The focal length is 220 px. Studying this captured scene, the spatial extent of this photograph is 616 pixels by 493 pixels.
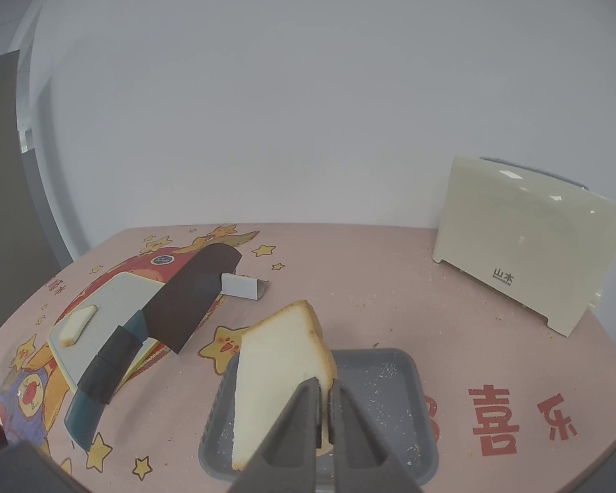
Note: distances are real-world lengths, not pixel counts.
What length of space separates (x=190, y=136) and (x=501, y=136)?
25.44 inches

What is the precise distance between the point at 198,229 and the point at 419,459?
1.917 feet

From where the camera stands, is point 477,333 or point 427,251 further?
point 427,251

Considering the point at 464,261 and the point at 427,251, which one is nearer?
the point at 464,261

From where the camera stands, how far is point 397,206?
1.339 ft

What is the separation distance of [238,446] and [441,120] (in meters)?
0.48

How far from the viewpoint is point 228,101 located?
0.40 metres

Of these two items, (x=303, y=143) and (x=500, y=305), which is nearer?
(x=500, y=305)

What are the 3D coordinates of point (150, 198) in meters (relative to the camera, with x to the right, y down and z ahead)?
(-0.468, -0.151, 0.570)

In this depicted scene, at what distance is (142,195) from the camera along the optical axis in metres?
0.57

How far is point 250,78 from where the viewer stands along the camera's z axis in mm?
371

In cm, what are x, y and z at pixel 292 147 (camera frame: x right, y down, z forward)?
(-3.2, -19.5, 41.4)

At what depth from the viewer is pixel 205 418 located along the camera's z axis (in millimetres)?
132

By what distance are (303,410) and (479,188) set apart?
281 millimetres

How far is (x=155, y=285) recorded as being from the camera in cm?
31.2

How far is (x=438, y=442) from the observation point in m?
0.10

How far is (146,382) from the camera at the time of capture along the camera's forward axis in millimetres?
160

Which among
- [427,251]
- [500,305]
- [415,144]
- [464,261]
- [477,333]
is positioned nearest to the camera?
[477,333]

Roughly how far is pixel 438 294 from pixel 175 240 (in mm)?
542

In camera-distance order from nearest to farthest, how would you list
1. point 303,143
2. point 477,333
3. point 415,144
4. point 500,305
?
point 477,333 → point 500,305 → point 415,144 → point 303,143

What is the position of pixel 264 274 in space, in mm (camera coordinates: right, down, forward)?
(-63, 41, 312)

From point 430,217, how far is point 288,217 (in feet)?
0.99

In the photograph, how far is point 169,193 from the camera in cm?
54.3
